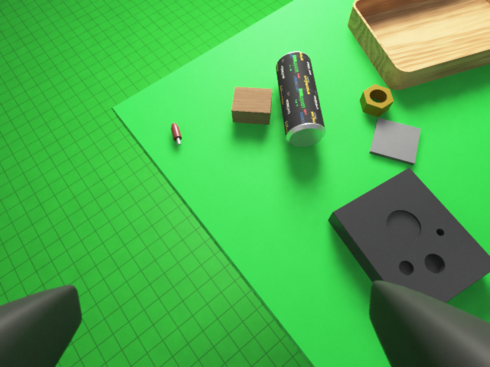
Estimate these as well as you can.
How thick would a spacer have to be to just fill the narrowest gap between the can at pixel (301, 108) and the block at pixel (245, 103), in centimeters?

1

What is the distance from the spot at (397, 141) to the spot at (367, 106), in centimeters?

7

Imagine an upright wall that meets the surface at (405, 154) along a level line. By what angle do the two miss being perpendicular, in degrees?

0

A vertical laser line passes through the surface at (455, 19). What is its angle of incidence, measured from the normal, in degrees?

0

